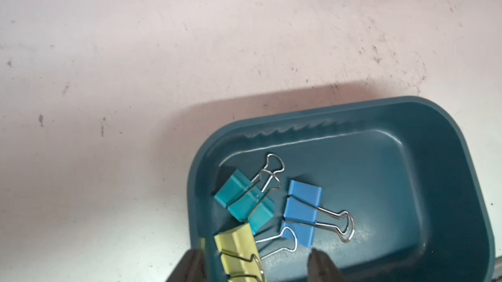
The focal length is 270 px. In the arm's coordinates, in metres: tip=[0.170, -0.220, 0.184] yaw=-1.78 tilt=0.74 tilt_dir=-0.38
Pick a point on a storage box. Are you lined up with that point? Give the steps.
Storage box: at (452, 134)
Going straight down, the gripper lands at: (225, 218)
Gap right in the image ≈ 0.198 m
Gap up in the image ≈ 0.068 m
Image right, in the arm's axes = (cos(yaw), sin(yaw)) = (cos(-1.78), sin(-1.78)) = (-0.208, -0.978)
Image up, in the arm's axes = (-sin(yaw), cos(yaw)) = (0.978, -0.208)
Move = gap right · image right + gap up · image up = 0.198 · (-0.208, -0.978) + 0.068 · (0.978, -0.208) = (0.025, -0.208) m
Goal = tip + move = (0.170, -0.220) + (0.025, -0.208) = (0.195, -0.428) m
Length of the move = √(0.025² + (-0.208)²) = 0.209 m
Lined up (within 0.02 m)? 0.209 ≥ 0.02, so no
